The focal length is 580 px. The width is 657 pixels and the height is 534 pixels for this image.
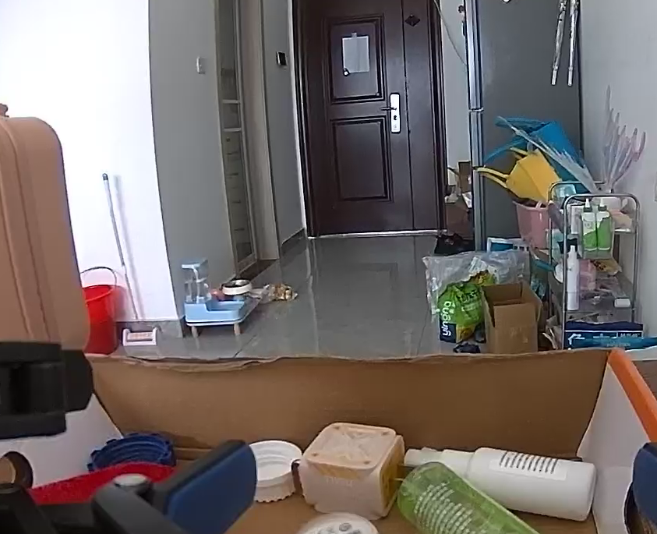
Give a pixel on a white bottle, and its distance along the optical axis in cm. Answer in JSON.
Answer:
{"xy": [524, 476], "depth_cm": 24.5}

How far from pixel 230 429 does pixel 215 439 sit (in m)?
0.014

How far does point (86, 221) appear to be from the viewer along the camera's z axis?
109.87 inches

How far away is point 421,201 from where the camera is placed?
4557 millimetres

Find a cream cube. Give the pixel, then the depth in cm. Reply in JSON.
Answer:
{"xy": [352, 476], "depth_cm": 26.3}

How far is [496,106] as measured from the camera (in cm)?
267.2

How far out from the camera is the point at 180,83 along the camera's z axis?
112.16 inches

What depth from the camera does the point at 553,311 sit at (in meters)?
1.918

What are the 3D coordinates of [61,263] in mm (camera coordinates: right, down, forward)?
(-232, -6, 464)

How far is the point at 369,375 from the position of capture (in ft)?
0.987

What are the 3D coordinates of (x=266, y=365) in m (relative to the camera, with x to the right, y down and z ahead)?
(-0.034, 0.053, 0.314)

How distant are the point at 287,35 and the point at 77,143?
224.4 cm

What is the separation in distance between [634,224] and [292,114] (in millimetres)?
3329

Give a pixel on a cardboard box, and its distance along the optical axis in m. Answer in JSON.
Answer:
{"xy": [360, 383], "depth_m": 0.303}

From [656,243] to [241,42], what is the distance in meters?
3.157

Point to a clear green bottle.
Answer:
(481, 531)

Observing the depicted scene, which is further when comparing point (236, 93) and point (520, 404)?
point (236, 93)

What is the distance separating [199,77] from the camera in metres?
3.064

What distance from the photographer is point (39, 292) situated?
0.431 meters

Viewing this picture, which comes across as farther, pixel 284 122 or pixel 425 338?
pixel 284 122

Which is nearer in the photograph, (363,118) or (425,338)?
(425,338)
